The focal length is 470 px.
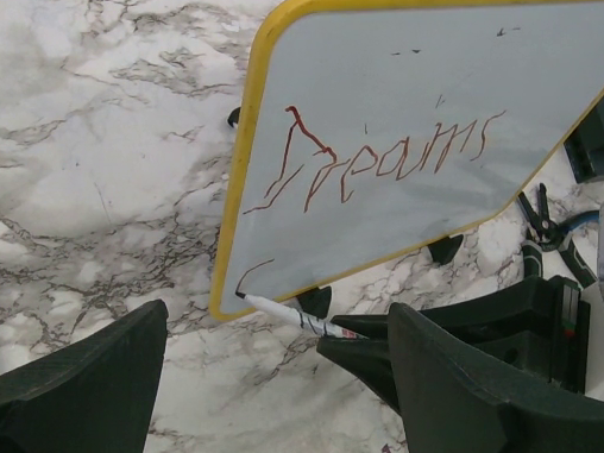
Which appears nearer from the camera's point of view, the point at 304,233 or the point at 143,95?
the point at 304,233

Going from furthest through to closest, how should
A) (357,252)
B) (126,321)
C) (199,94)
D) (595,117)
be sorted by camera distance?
(595,117) > (199,94) > (357,252) > (126,321)

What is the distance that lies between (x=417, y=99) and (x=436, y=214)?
5.73 inches

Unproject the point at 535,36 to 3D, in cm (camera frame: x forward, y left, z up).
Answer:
(23.8, -11.7, 9.5)

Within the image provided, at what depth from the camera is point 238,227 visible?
0.766ft

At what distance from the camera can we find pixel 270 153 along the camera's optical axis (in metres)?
0.21

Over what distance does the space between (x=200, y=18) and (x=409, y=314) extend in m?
0.34

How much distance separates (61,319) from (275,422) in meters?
0.16

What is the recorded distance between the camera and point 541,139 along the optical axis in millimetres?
342

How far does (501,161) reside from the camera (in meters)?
0.34

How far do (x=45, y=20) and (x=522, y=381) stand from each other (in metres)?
0.37

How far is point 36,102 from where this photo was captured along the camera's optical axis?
31.1 centimetres

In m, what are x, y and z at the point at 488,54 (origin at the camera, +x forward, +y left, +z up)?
(0.227, -0.089, 0.082)

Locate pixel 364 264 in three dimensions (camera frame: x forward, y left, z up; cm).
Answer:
(35.8, -4.8, -2.9)

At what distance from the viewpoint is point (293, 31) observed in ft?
0.54

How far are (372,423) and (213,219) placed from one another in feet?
0.65

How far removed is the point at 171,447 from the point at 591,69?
1.170 ft

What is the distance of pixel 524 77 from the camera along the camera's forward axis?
262mm

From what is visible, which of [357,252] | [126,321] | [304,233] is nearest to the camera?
[126,321]

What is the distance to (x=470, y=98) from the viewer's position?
0.823ft

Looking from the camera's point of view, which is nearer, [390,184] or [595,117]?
[390,184]

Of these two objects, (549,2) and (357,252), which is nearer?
(549,2)

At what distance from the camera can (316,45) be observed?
17.5 cm
